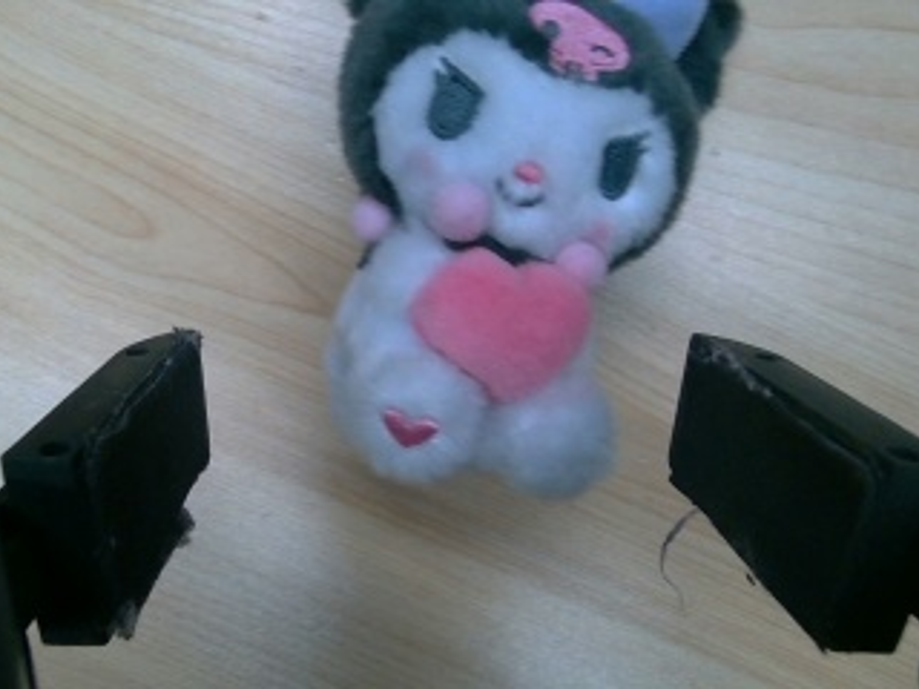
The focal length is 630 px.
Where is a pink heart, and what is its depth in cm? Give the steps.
Position in the image: (501, 314)
Edge pixels: (450, 261), (558, 368)
Apparent span = sqrt((558 - 450)^2 + (368 - 261)^2) = 152 px
Real span ≈ 2.6 cm
Distance = focal length * real span / apparent span = 630 * 2.6 / 152 = 10.8 cm
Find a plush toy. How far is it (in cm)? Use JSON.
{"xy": [524, 107], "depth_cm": 10.4}
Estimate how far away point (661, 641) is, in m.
0.151
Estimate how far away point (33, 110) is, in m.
0.160
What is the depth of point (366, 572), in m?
0.153
